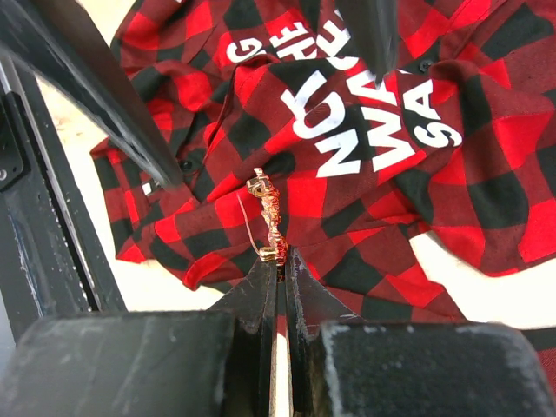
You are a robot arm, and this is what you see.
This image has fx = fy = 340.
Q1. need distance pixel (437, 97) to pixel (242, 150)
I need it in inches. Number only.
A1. 6.5

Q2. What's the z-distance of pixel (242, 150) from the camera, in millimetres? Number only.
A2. 298

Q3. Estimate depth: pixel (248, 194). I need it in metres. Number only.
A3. 0.278

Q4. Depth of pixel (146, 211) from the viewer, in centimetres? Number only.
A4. 36.6

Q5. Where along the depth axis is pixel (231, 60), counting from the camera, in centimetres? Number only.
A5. 33.9

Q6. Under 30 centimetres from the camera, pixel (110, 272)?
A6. no

